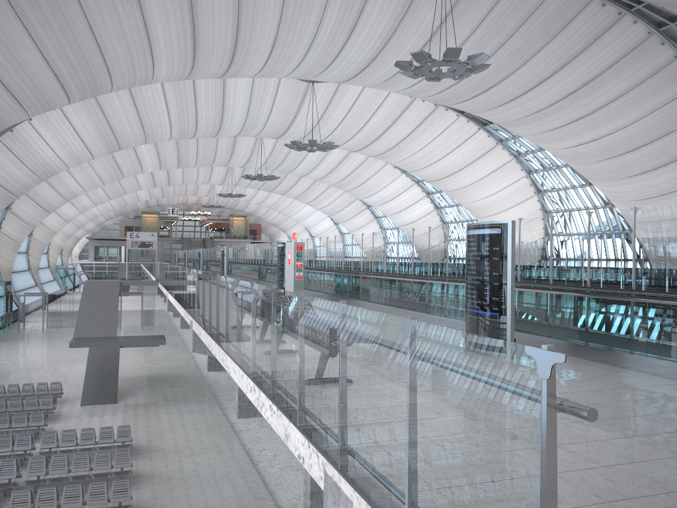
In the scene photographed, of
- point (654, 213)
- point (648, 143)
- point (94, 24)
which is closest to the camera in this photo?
point (654, 213)

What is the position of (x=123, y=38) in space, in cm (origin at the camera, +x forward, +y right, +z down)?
(2557, -939, -939)

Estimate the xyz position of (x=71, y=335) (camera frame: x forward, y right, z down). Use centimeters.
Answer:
(4569, -2079, 636)

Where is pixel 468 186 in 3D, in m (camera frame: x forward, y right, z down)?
(54.57, 12.09, -6.31)

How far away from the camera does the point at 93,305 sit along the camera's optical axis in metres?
27.0

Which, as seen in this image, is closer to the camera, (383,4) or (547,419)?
(547,419)

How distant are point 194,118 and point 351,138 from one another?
13544mm

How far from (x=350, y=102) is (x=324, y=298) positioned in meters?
30.0

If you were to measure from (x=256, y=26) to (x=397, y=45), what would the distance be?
7527 mm

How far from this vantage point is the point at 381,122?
48.2m

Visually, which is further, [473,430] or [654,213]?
[654,213]

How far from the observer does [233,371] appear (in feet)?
25.0

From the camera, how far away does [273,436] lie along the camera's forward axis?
21011mm

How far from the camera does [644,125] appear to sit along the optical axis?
34841mm

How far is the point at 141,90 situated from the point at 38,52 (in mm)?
16419

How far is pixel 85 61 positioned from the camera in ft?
85.2

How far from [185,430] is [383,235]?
10.2 m

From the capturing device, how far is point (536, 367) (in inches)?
74.7

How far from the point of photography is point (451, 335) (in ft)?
7.90

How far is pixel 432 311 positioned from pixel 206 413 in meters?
14.4

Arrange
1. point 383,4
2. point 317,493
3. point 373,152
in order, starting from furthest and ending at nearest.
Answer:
1. point 373,152
2. point 383,4
3. point 317,493

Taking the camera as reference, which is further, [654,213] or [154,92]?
[154,92]

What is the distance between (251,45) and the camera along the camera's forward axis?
94.3 ft
